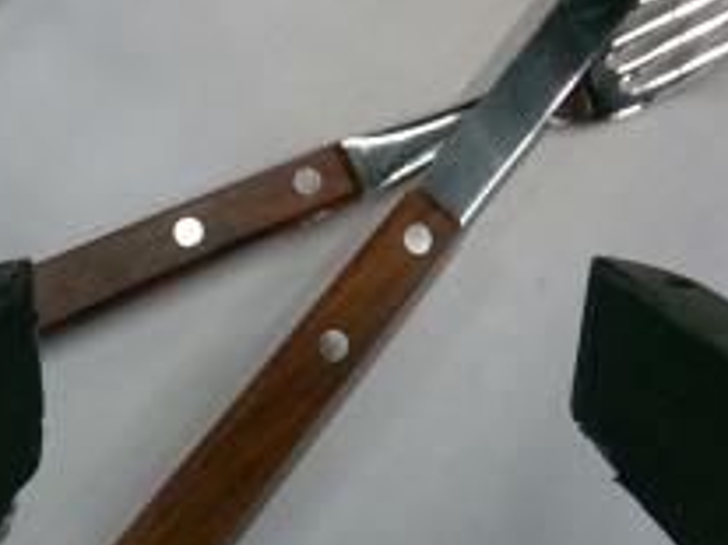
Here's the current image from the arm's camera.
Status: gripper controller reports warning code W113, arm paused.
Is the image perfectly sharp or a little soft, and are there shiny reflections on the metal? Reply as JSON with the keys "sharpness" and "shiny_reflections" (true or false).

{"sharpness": "a little soft", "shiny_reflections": true}

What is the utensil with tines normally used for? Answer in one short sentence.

It is normally used for picking up food to eat.

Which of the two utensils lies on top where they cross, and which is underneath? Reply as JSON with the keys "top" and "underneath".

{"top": "knife", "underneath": "fork"}

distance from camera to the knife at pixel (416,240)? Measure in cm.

15.9

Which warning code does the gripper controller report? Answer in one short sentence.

The gripper controller reports warning code W113.

